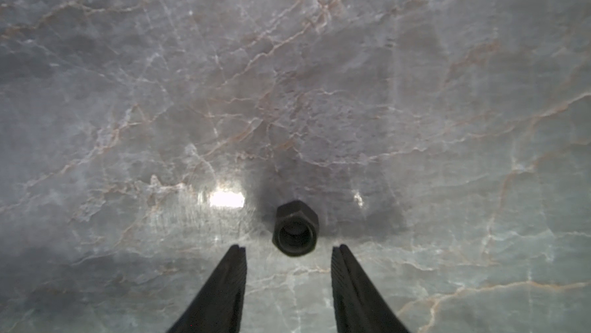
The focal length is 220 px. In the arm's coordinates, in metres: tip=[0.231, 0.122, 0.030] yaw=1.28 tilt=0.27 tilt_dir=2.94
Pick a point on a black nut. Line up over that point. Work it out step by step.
Black nut: pixel (296, 230)
Going straight down, the gripper lands at: (287, 248)
Error right in the image ≈ 0.004 m
Error up in the image ≈ 0.007 m
Image right, in the arm's axes = (cos(yaw), sin(yaw)) = (cos(1.28), sin(1.28)) = (0.287, 0.958)
Image up, in the arm's axes = (-sin(yaw), cos(yaw)) = (-0.958, 0.287)
Move = error right × image right + error up × image up = 0.004 × (0.287, 0.958) + 0.007 × (-0.958, 0.287) = (-0.006, 0.006) m
New position = tip + move = (0.231, 0.122) + (-0.006, 0.006) = (0.225, 0.128) m
Distance to move = √((-0.006)² + 0.006²) = 0.008 m
Lined up before moving (within 0.02 m)? 0.008 < 0.02, so yes
